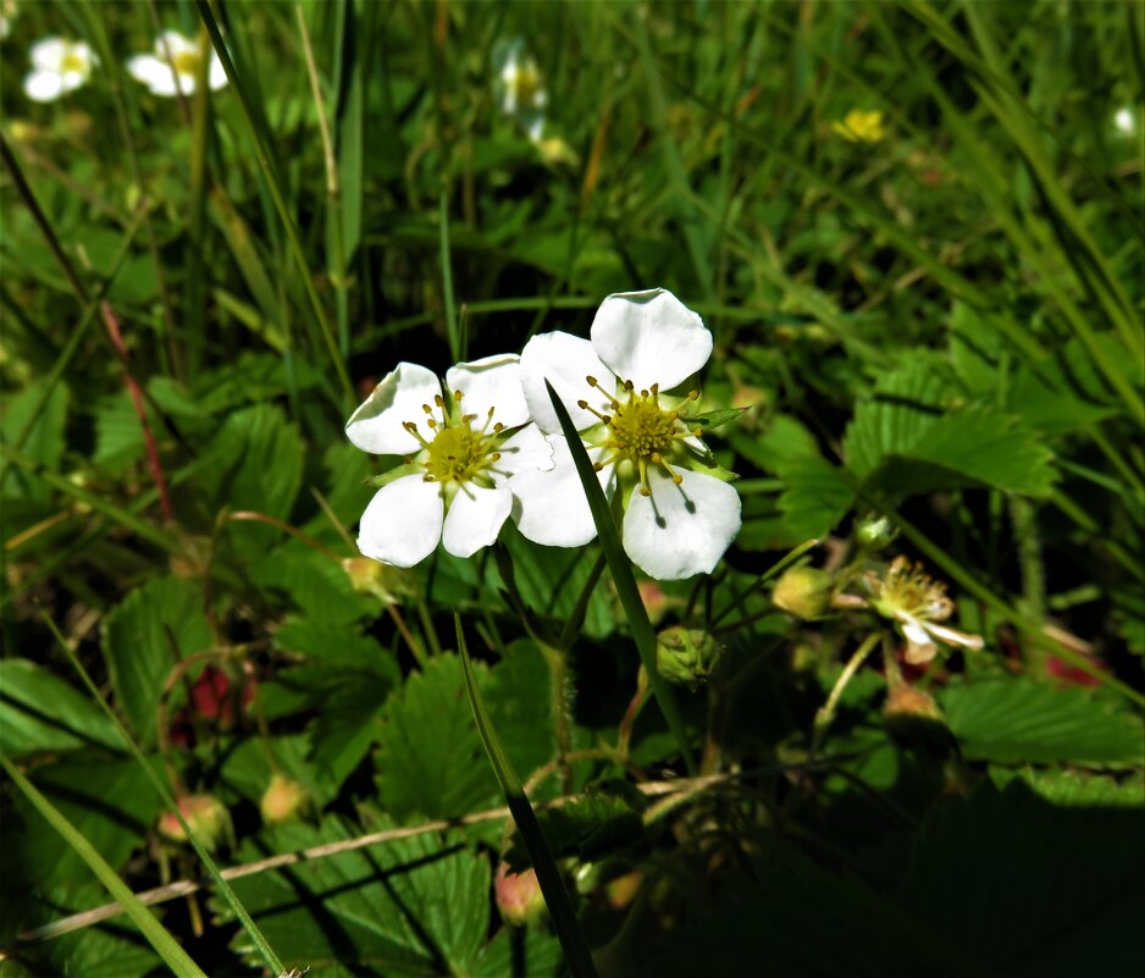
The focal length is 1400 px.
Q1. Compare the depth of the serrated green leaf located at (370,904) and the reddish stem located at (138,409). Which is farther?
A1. Probably the reddish stem.

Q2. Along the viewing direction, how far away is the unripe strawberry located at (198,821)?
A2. Its depth is about 11.8 cm.

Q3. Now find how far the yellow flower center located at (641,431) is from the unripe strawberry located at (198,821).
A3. Straight line: 5.3 cm.

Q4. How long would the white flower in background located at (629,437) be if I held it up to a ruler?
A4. I'd put the white flower in background located at (629,437) at 2.0 cm.

